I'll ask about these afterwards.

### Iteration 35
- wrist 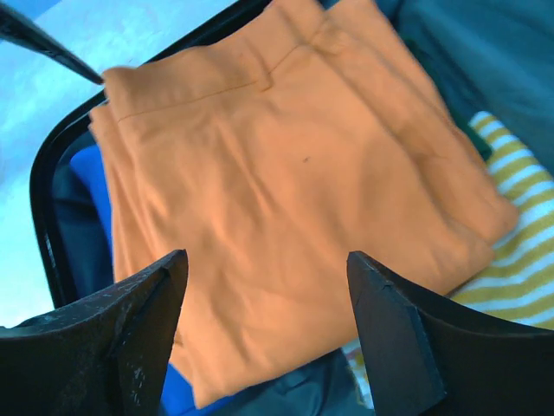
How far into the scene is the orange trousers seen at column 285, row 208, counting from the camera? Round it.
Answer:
27cm
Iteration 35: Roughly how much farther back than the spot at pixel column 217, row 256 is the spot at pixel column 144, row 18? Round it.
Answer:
24cm

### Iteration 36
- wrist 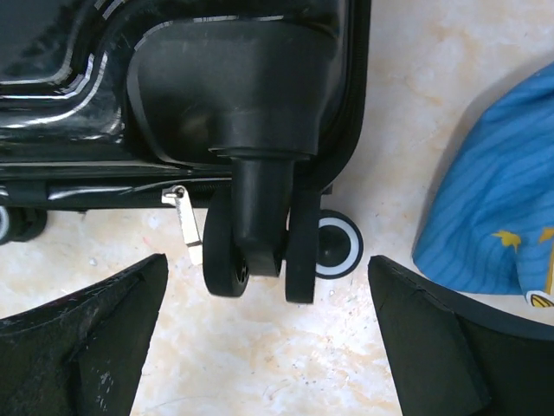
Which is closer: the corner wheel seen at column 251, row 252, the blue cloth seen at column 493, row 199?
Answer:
the corner wheel
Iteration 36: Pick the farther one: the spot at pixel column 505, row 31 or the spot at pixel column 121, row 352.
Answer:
the spot at pixel column 505, row 31
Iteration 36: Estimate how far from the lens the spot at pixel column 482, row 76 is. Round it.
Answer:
29cm
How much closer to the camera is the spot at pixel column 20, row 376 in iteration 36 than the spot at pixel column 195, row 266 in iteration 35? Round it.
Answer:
20cm
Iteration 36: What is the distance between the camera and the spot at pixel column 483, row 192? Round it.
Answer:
27cm
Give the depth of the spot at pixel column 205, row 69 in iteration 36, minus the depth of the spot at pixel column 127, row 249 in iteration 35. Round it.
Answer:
-17cm
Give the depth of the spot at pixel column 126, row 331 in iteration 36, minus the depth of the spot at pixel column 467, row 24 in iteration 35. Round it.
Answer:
-15cm
